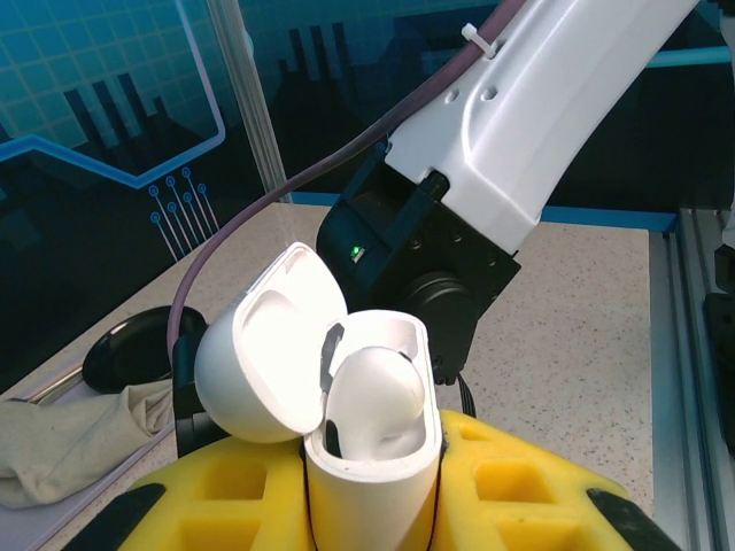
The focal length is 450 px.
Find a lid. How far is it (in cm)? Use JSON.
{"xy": [258, 355], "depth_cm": 7.2}
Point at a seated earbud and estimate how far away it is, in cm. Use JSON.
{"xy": [376, 393], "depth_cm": 7.4}
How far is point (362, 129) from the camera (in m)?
0.803
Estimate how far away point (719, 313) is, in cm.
45.5
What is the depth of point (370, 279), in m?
0.166
